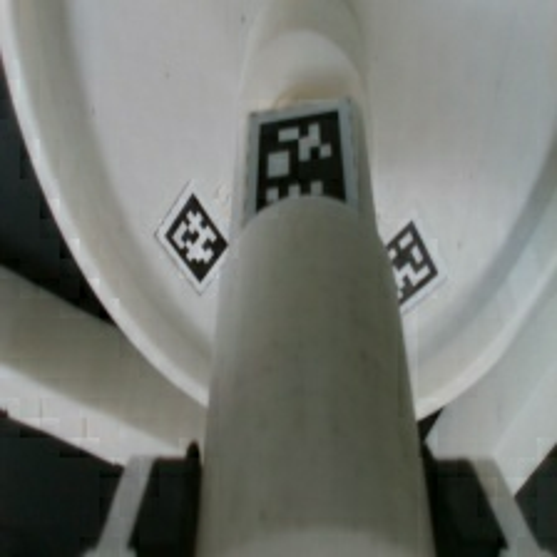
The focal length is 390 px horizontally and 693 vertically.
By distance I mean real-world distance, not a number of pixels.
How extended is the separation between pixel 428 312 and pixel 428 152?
0.151 feet

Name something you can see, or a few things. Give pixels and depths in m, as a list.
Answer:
- cylinder [304, 349]: 0.073 m
- disc [125, 125]: 0.154 m

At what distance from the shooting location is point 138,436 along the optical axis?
0.184 meters

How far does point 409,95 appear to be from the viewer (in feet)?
0.455

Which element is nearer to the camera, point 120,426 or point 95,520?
point 120,426

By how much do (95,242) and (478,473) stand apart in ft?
0.486

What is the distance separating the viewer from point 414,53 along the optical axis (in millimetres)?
133

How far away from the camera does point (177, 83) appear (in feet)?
0.477

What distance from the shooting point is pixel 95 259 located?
0.165 meters

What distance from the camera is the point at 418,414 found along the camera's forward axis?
18.4 cm

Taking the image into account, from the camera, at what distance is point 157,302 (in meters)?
0.182

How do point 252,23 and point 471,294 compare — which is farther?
point 471,294

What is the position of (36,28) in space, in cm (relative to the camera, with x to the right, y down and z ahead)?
(-8.7, -4.9, 13.9)

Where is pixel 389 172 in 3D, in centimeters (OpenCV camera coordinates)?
(4.1, -2.2, 15.1)

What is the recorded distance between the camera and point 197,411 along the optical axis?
0.194 meters

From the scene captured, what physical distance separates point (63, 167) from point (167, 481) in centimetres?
10.8

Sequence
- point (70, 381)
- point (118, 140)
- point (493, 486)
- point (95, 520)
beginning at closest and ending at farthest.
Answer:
1. point (493, 486)
2. point (118, 140)
3. point (70, 381)
4. point (95, 520)

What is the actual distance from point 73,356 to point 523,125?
0.192 m
